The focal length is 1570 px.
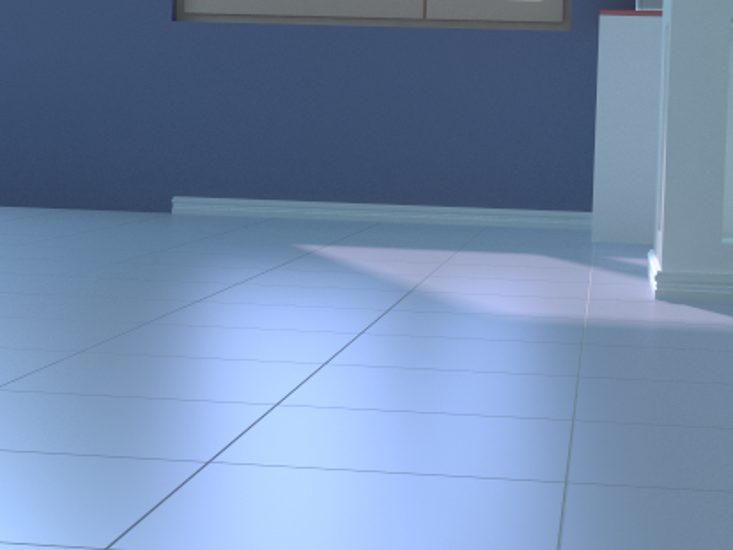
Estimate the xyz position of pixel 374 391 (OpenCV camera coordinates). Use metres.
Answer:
(0.01, 0.16, 2.19)

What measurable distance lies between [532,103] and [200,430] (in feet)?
12.8

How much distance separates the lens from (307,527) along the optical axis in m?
1.47

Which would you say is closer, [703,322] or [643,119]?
[703,322]

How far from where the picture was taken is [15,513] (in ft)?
4.91

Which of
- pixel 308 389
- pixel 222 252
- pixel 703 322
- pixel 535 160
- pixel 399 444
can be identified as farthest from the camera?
pixel 535 160

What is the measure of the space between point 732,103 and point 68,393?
213 centimetres

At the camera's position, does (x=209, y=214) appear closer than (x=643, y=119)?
No

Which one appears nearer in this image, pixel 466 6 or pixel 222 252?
pixel 222 252

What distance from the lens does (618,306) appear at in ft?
10.8

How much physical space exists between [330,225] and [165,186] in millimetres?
756

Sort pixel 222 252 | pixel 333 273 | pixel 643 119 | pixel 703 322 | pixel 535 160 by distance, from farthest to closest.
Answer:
pixel 535 160 > pixel 643 119 > pixel 222 252 > pixel 333 273 > pixel 703 322

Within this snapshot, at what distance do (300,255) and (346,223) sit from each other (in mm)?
1320

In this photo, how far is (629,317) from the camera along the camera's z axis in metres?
3.10

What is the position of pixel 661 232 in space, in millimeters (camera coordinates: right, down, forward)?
(668, -96, 3534)

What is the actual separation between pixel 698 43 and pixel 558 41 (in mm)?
2233

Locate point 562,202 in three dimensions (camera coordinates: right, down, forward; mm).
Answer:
(708, -263, 5649)

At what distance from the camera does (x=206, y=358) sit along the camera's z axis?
2453mm

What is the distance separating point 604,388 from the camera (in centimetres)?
227

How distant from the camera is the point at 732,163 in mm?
3745

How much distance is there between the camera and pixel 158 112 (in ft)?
19.2

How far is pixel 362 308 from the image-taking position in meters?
3.13

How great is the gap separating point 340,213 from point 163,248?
1.48 meters
